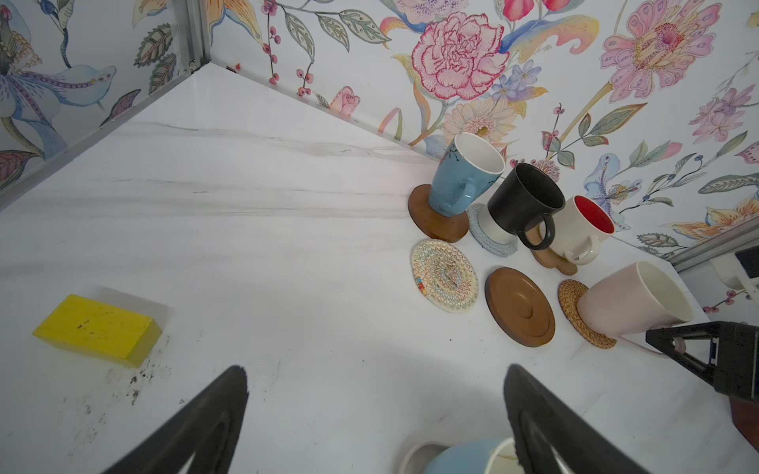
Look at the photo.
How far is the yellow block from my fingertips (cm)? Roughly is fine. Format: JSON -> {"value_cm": 23}
